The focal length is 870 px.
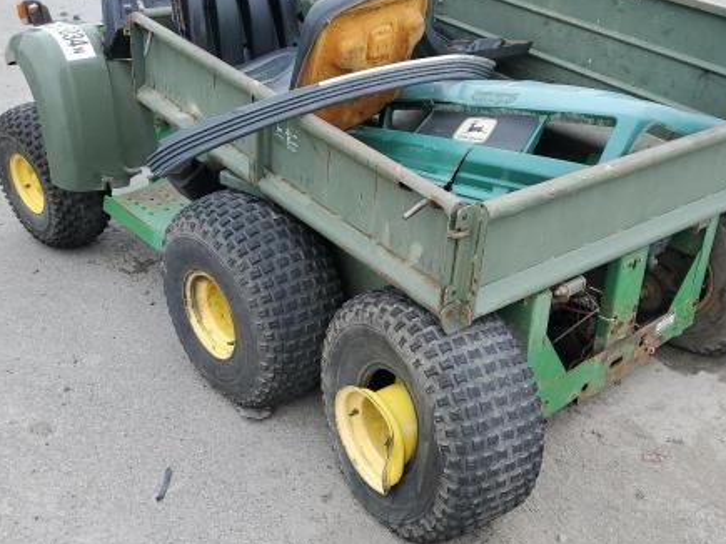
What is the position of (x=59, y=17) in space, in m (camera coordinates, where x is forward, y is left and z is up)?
(8.77, 3.03, 2.55)

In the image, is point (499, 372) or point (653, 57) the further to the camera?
point (653, 57)

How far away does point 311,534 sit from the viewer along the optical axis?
270 centimetres

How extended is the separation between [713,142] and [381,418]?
1328mm

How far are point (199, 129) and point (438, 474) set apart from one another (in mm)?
1281

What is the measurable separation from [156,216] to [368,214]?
158 centimetres

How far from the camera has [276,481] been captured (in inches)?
115

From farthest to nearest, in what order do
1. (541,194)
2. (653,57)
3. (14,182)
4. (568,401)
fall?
(14,182), (653,57), (568,401), (541,194)

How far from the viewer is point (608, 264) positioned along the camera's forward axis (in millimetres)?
2691

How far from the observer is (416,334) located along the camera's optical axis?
236 centimetres

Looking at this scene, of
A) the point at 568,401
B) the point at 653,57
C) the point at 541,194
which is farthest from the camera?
the point at 653,57

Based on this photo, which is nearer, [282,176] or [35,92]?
[282,176]

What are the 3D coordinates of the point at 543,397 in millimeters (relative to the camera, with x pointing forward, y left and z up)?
(2705, -563, -394)

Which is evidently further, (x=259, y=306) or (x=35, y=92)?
(x=35, y=92)

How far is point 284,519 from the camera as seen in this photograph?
2765 millimetres

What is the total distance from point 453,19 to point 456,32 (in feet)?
0.27

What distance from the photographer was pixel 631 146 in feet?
9.33

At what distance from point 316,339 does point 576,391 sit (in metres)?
0.88

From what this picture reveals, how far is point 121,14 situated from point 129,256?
48.6 inches

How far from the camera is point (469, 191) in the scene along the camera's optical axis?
2936 millimetres

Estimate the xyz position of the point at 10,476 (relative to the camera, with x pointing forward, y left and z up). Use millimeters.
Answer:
(2953, 1172, -681)

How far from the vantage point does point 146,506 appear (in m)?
2.82

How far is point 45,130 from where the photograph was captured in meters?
3.84
